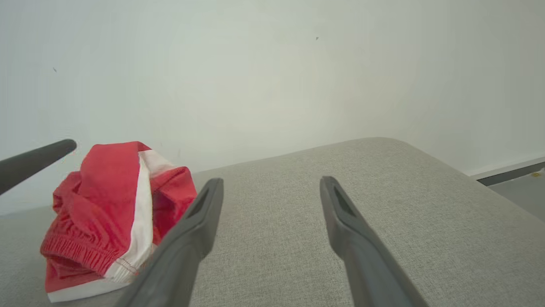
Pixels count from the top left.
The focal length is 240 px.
Locate the garment and estimate the distance from the camera (inches).
[107, 214], 8.6 inches

farther from camera: the spot at [187, 24] than the spot at [208, 216]?
Yes.

